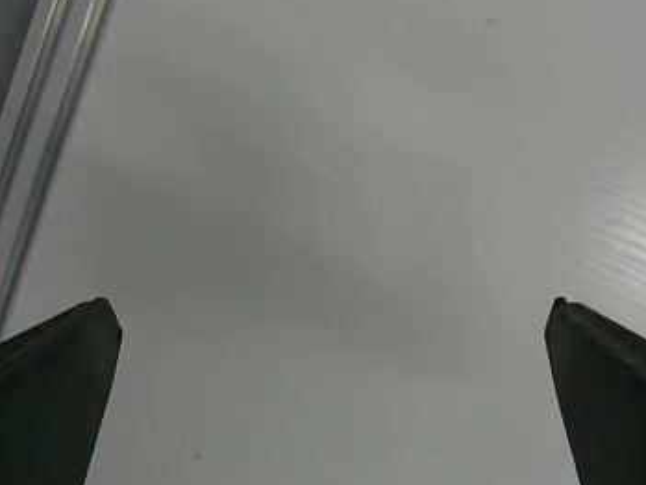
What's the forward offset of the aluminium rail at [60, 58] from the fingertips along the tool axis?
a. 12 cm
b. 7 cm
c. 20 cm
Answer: c
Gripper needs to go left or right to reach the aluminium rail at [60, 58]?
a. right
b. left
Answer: b
